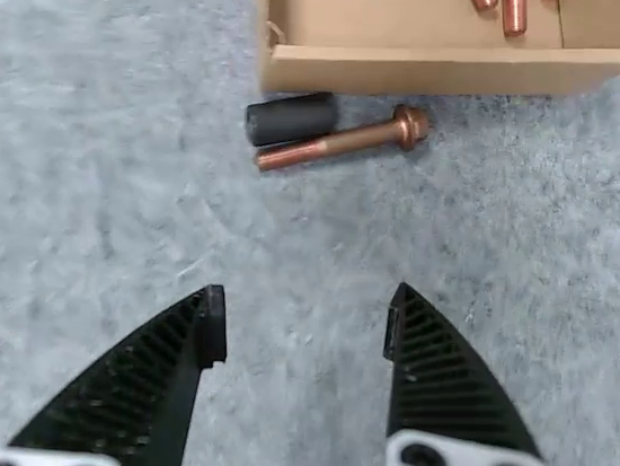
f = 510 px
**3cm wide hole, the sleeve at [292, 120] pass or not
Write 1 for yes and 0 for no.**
1

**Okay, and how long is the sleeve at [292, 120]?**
4.1cm.

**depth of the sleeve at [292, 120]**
21.9cm.

